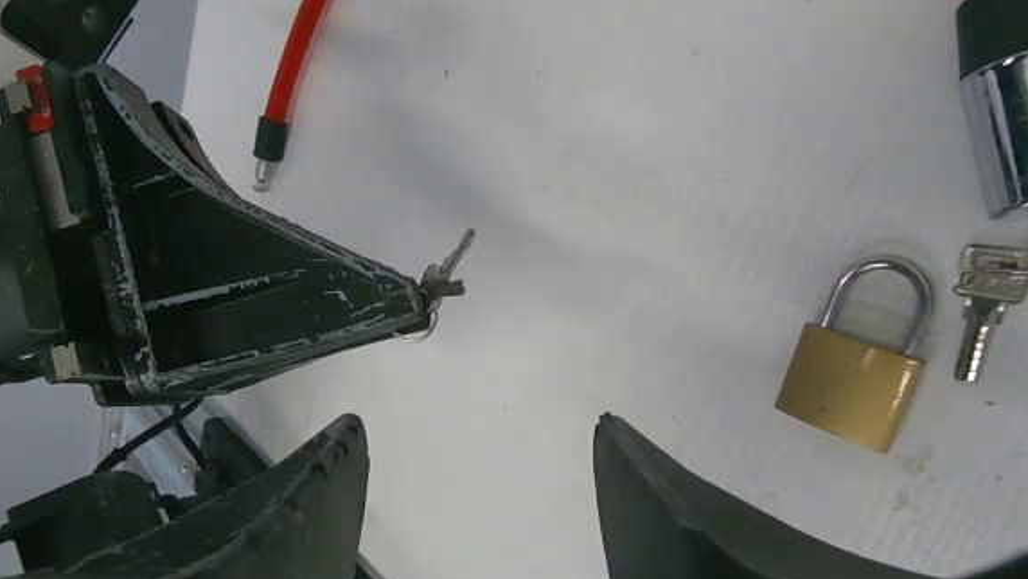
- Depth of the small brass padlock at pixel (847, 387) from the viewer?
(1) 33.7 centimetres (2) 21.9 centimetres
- 2
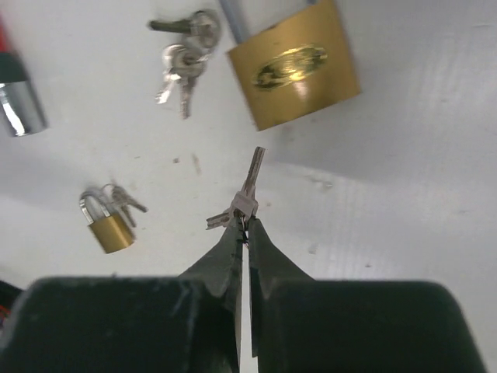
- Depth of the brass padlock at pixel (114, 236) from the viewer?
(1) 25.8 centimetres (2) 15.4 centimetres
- 1
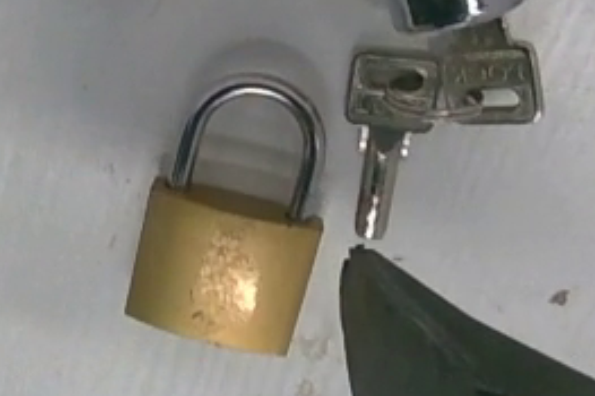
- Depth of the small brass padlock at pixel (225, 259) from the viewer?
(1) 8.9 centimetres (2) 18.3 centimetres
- 2
